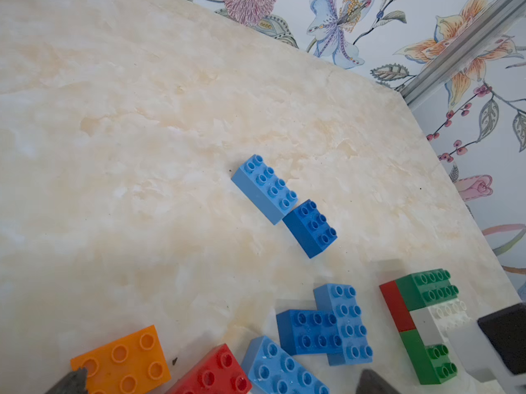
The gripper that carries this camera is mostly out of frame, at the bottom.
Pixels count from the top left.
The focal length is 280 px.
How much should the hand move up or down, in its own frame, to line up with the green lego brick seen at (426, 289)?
85 mm down
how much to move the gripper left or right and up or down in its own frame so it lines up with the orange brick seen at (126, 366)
54 mm to the left, 45 mm down
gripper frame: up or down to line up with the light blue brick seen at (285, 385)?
down
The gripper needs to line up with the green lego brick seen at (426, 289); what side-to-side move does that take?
202 mm to the right
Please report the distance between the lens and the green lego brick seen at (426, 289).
275 mm
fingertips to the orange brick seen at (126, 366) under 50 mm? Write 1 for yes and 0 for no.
0
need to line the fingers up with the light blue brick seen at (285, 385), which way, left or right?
right
